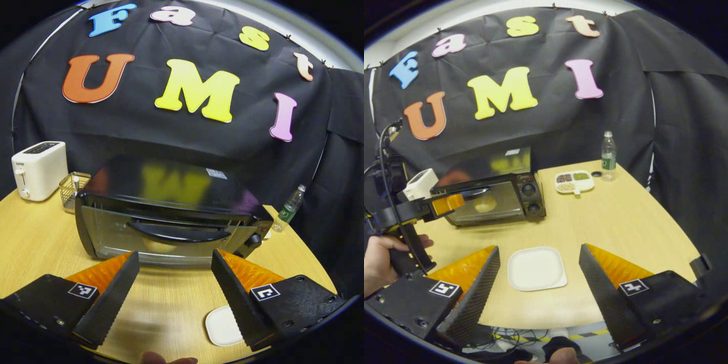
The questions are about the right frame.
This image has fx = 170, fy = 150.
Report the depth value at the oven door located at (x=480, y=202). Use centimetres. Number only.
47.1

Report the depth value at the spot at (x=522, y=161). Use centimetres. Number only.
48.2

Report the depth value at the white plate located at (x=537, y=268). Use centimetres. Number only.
34.6

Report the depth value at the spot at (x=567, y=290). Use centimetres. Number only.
27.6

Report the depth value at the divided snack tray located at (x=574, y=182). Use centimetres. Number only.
65.4

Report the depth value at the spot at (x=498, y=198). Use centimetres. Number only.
46.4

